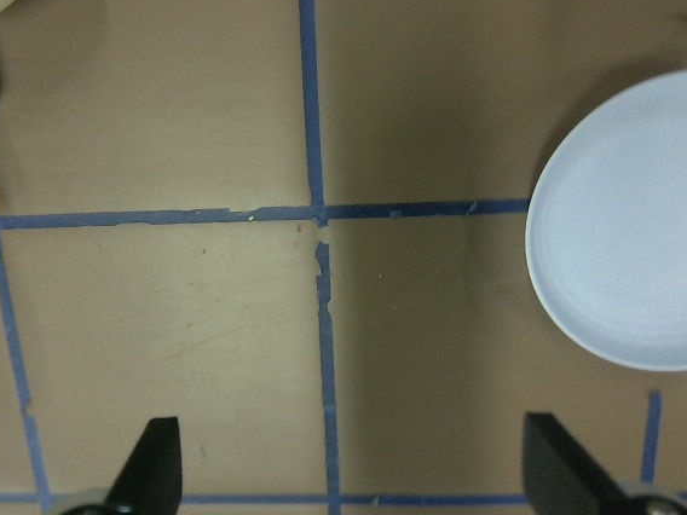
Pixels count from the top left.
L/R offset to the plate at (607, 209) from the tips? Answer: 20.8cm right.
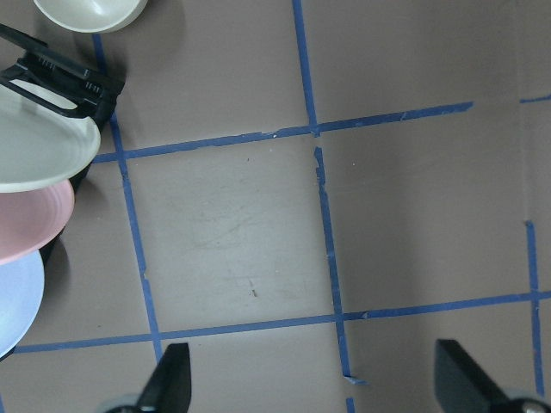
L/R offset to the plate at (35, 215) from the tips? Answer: 26.2cm left.
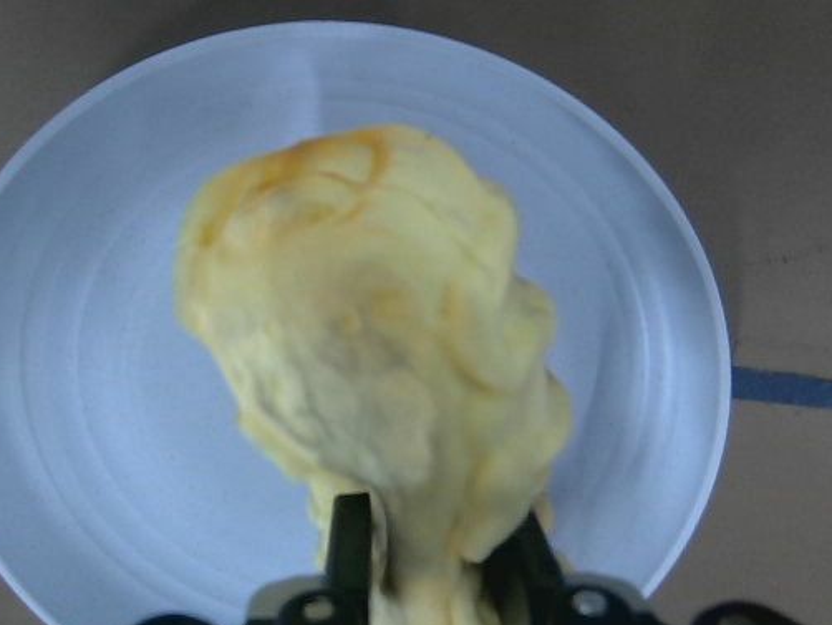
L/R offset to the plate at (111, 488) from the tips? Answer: 8.9cm left.
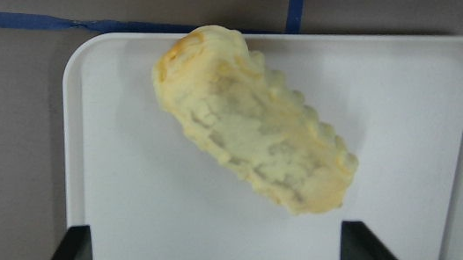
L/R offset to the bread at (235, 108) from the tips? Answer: 1.8cm right.
